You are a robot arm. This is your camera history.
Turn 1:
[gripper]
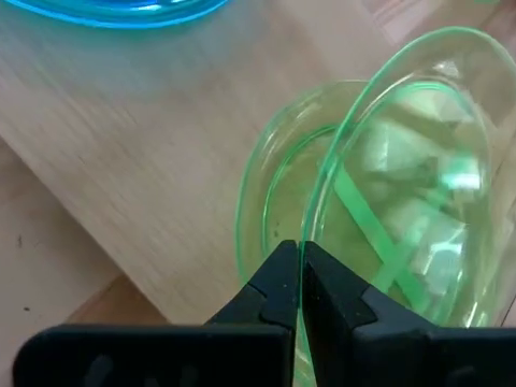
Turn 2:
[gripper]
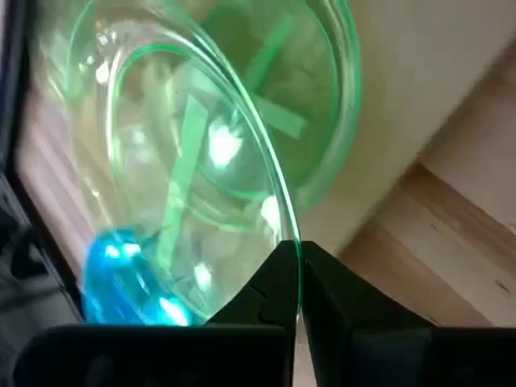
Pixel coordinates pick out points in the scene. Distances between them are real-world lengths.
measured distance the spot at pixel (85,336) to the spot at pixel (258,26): 8.0 in
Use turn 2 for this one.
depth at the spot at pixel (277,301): 2.6 in
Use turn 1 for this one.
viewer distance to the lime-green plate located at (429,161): 7.0 in
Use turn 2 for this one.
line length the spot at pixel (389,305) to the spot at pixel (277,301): 0.8 in
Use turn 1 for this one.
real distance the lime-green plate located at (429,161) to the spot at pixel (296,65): 3.3 in
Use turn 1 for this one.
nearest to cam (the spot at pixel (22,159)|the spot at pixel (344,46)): the spot at pixel (22,159)
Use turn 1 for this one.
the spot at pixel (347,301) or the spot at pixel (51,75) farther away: the spot at pixel (51,75)
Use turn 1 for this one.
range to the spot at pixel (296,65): 7.2 in
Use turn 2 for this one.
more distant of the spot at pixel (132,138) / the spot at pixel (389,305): the spot at pixel (132,138)
